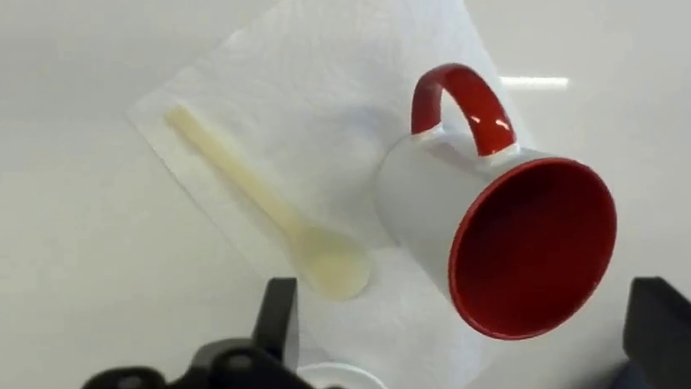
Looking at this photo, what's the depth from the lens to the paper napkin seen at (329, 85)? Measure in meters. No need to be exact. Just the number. 0.33
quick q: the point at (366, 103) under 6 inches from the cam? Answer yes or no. No
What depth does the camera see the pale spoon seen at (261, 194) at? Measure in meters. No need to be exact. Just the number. 0.33
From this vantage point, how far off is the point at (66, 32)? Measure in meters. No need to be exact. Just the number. 0.29
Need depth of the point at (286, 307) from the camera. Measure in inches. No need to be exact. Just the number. 5
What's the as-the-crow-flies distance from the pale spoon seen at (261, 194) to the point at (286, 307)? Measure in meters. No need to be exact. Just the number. 0.20
